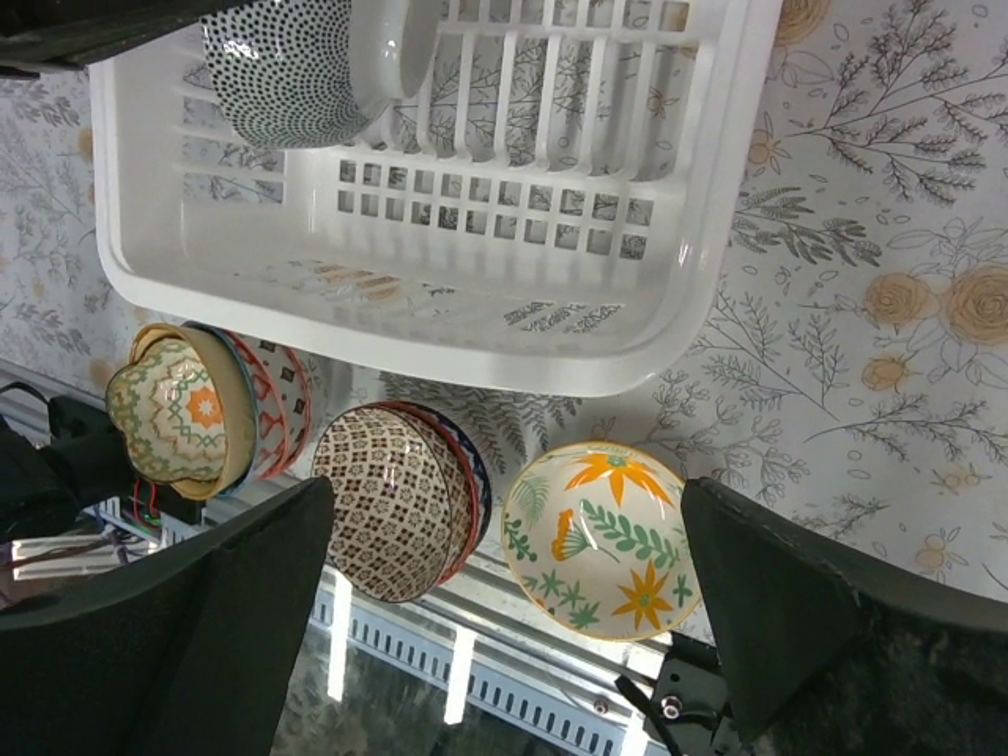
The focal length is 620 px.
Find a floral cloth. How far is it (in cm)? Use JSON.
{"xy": [838, 389], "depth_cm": 33.9}
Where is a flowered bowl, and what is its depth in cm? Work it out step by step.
Pixel: (389, 544)
Edges: (367, 406), (402, 600)
Apparent span = sqrt((402 - 367)^2 + (600 - 406)^2) = 197 px
Real span: about 11.5 cm
Distance from the camera = focal length * real span / apparent span = 620 * 11.5 / 197 = 36.2 cm
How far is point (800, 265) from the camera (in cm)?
33.3
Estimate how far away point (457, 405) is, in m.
0.43
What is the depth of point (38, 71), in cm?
20.8
